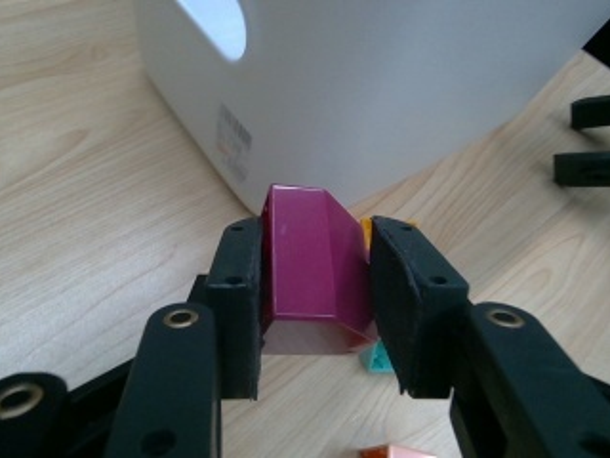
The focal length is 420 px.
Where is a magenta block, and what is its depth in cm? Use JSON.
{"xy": [317, 310], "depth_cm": 8.6}
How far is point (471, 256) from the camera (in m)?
0.249
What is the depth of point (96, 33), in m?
0.280
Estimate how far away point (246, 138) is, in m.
0.178
